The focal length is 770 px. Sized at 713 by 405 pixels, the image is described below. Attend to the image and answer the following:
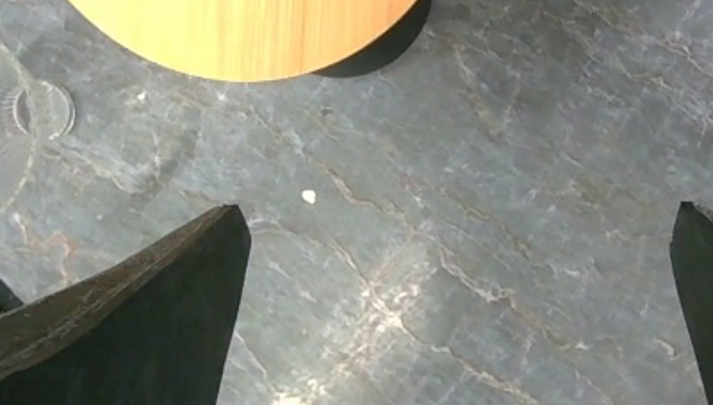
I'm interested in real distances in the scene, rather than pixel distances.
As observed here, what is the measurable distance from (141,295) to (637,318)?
323 mm

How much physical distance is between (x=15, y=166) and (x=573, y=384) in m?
0.308

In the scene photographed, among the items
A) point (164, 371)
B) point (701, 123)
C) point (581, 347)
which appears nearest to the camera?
point (164, 371)

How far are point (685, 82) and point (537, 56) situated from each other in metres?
0.074

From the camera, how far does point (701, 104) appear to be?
35.4 centimetres

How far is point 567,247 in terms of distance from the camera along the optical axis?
0.379 m

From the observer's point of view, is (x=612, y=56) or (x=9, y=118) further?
(x=9, y=118)

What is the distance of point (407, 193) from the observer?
1.275ft

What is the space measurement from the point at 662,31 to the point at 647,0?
0.016 m

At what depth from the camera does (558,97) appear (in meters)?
0.366

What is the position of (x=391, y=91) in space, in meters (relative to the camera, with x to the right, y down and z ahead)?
(0.018, -0.055, 0.381)

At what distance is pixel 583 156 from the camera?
1.212ft

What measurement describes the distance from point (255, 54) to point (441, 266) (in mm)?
198

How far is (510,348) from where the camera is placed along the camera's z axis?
0.393 m

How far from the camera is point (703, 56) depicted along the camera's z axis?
350 millimetres

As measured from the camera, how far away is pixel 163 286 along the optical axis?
11.5 cm

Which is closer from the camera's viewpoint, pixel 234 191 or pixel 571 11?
pixel 571 11

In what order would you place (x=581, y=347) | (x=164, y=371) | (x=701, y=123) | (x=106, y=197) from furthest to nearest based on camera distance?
(x=106, y=197) > (x=581, y=347) > (x=701, y=123) > (x=164, y=371)

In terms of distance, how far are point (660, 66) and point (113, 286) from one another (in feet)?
1.030

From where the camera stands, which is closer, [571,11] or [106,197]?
[571,11]

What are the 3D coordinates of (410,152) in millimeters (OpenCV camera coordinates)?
(28, -25, 385)

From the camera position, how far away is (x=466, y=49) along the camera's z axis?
1.216ft

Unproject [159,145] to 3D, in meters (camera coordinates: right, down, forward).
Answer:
(-0.098, -0.030, 0.407)
